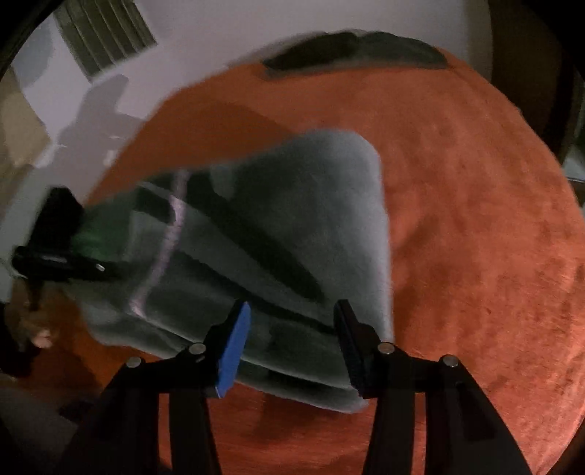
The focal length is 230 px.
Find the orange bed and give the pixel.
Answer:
(475, 227)

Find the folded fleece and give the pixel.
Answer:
(277, 234)

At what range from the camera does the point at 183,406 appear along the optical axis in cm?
5.0
